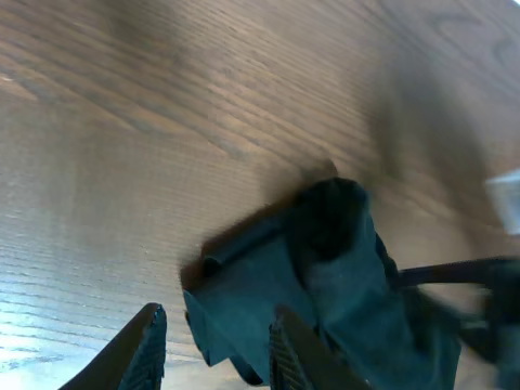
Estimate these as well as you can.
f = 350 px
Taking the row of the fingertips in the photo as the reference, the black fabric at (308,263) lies above it.
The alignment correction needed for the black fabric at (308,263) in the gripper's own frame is 7.9 centimetres to the right and 10.3 centimetres down.
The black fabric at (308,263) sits 20.7 centimetres from the gripper's fingertips.
